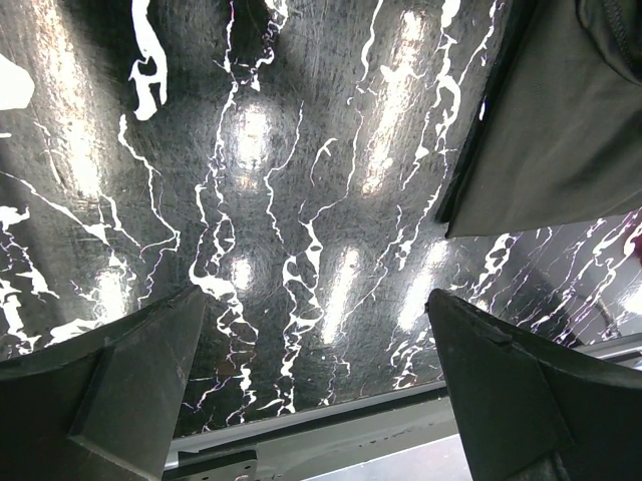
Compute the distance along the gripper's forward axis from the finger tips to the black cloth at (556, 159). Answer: That'd be 10.8 cm.
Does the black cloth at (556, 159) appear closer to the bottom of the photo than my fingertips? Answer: No.
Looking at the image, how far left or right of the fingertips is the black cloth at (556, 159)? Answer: Roughly 14.1 cm right for the black cloth at (556, 159).
